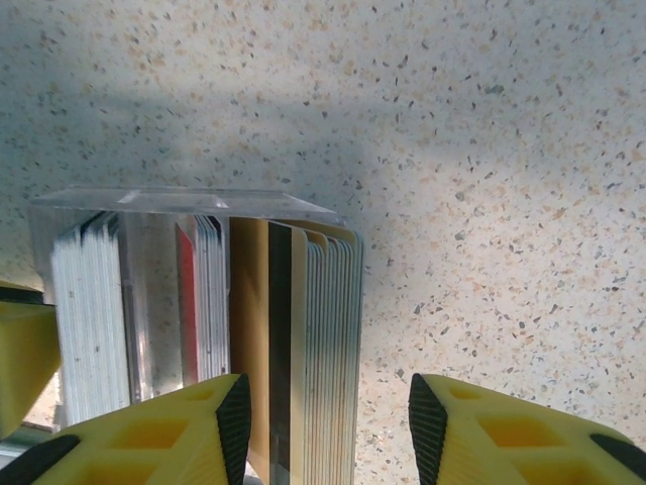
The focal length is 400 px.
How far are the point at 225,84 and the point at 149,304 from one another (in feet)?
0.33

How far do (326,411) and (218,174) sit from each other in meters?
0.11

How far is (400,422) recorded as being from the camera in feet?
0.62

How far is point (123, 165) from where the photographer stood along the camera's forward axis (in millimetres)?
166

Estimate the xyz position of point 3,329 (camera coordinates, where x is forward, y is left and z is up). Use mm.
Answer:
(104, 86, -22)

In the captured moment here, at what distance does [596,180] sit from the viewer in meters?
0.17

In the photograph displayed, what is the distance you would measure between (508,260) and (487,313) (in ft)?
0.09

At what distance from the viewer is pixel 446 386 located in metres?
0.08

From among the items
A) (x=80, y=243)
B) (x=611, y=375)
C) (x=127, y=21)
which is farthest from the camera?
(x=611, y=375)

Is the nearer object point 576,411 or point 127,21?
point 127,21

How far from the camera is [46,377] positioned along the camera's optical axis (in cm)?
12.5

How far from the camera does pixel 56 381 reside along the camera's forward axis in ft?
0.61

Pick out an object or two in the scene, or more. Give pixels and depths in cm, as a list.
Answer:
- upright credit cards (303, 303): 9.7 cm

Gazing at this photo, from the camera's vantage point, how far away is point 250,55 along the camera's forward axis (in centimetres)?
15.7

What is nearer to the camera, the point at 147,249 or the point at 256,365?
the point at 256,365

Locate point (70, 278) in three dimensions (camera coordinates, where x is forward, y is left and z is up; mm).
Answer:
(116, 75, -9)

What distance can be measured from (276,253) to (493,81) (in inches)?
4.69

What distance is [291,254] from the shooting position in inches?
3.89
